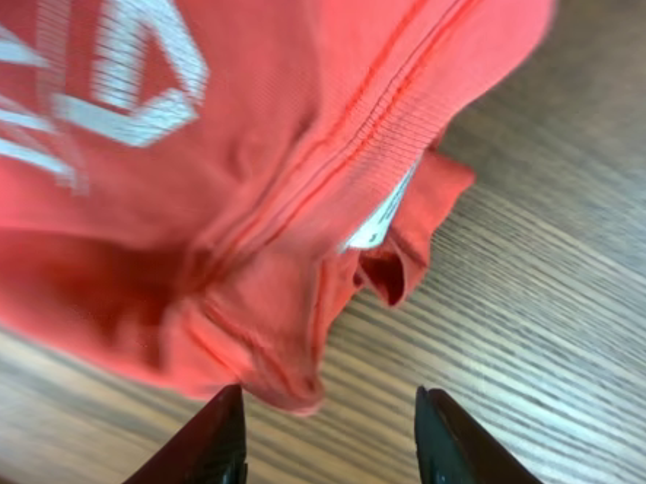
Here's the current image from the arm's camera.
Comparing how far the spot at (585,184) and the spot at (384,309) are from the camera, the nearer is the spot at (585,184).
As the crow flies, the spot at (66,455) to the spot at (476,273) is 23 centimeters.
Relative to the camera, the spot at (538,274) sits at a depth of 17 centimeters.
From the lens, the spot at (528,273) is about 17 centimeters away.
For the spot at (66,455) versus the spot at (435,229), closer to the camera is the spot at (435,229).
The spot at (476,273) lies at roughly 17 centimeters from the camera.
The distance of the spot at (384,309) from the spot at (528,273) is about 5 centimeters.
